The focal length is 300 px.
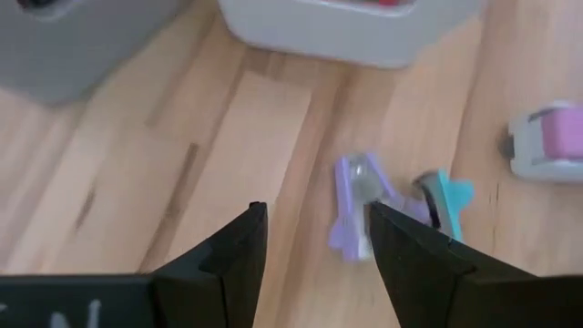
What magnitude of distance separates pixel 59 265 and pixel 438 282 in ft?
0.549

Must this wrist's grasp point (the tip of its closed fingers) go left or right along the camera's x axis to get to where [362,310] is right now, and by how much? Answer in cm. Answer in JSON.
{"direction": "right", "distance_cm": 2.6}

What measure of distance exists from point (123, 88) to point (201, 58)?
0.151 feet

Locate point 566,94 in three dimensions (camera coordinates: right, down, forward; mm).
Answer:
(180, -48, 193)

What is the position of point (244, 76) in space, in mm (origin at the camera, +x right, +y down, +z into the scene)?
(-28, -52, 170)

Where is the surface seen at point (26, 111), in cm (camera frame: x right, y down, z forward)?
(-14.0, -2.9, 15.3)

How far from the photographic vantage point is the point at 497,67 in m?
0.191

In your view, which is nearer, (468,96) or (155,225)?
(155,225)

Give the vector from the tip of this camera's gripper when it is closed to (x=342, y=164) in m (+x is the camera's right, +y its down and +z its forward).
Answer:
(0.016, -0.020, 0.049)

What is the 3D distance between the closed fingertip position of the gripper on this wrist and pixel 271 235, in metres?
0.054

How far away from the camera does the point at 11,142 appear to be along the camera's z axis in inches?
5.90

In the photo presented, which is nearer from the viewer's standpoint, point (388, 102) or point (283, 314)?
point (283, 314)

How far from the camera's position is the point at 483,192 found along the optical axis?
17.4 centimetres

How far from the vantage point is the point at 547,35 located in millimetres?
200

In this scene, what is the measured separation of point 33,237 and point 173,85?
10.3cm

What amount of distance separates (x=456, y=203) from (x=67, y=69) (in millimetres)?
199

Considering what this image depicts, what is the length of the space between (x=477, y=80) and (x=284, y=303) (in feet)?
0.589

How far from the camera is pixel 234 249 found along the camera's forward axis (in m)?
0.070

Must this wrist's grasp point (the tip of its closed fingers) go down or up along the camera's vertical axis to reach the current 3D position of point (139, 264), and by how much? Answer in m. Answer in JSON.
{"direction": "down", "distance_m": 0.030}

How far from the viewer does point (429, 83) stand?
18.3 cm

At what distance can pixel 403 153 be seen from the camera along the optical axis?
0.173 meters

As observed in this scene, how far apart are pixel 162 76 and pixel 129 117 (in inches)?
1.13

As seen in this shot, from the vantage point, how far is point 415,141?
6.88 inches

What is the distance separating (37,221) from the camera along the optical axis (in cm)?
14.5

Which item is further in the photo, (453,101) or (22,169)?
(453,101)
